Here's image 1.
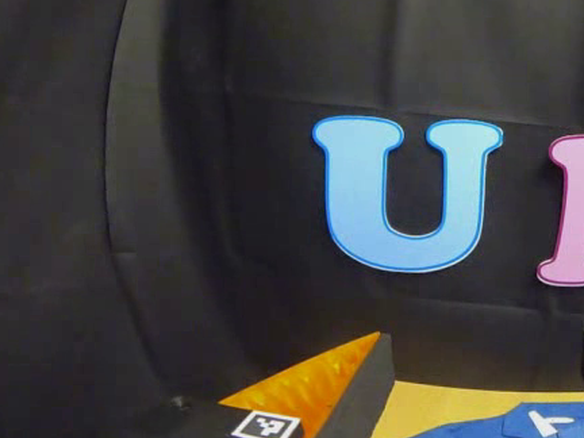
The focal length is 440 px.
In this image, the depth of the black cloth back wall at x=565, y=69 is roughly 21.3 inches.
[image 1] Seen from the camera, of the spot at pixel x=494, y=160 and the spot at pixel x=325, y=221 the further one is the spot at pixel x=325, y=221.
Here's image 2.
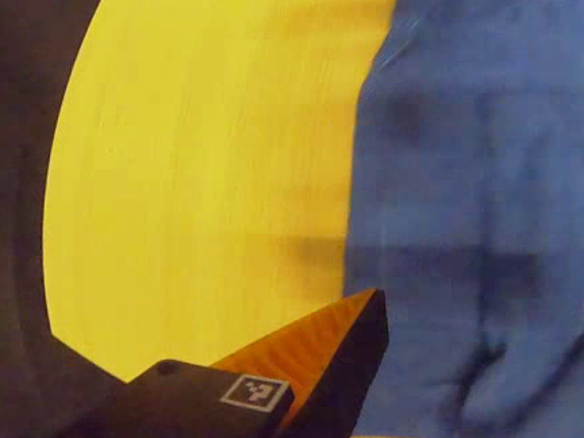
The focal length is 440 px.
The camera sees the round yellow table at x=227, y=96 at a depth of 12.5 inches.
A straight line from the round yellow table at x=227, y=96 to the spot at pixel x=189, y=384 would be 10.4 inches long.
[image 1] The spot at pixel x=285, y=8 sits 29.4 inches from the camera.
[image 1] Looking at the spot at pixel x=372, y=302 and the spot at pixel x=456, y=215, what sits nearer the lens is the spot at pixel x=456, y=215.
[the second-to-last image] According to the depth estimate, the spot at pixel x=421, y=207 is 28.2 inches from the camera.
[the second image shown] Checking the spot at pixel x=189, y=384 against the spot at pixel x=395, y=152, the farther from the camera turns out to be the spot at pixel x=395, y=152.
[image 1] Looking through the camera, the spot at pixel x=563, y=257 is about 24.5 inches away.
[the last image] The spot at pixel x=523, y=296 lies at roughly 8.0 inches from the camera.
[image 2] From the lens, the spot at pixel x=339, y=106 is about 10.6 inches away.
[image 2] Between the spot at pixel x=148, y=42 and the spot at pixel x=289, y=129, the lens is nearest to the spot at pixel x=289, y=129.
